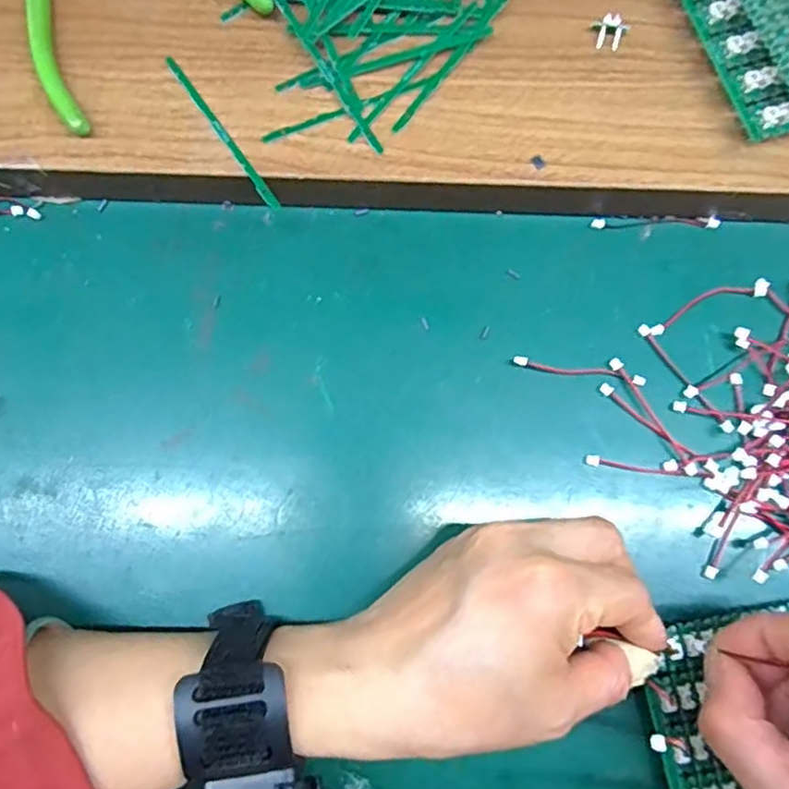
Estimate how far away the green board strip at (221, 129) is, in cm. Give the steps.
Endpoints: (167, 56), (277, 209)
Actual size ≈ 8.2 cm
Size in pixels = √((277 − 167)² + (209 − 56)²) = 188 px
Focal length ≈ 640 px
Distance = focal length × actual size / size in pixels = 640 × 8.2 / 188 = 27.9 cm
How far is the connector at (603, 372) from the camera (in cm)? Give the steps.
Endpoints: (510, 360), (645, 378)
Actual size ≈ 6.0 cm
Size in pixels = √((645 − 510)² + (378 − 360)²) = 136 px
Distance = focal length × actual size / size in pixels = 640 × 6.0 / 136 = 28.2 cm
